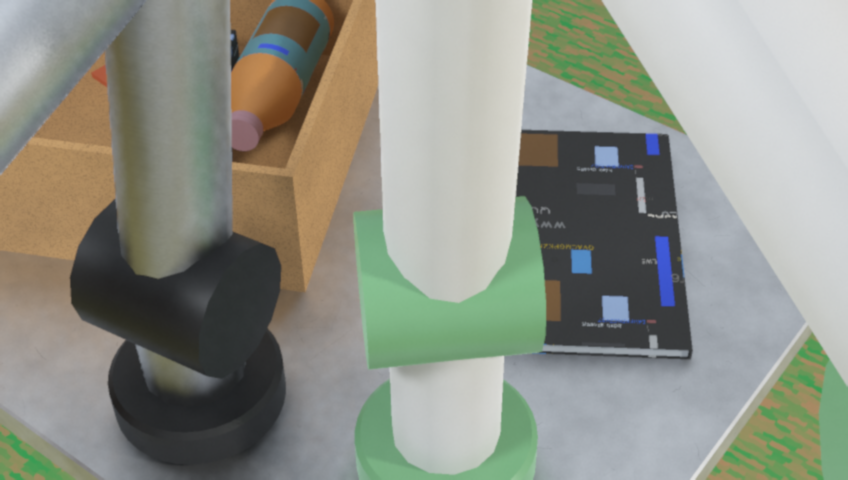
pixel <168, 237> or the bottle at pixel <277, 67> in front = pixel <168, 237>
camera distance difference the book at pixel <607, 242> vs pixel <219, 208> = 0.231m
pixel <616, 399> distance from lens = 0.934m
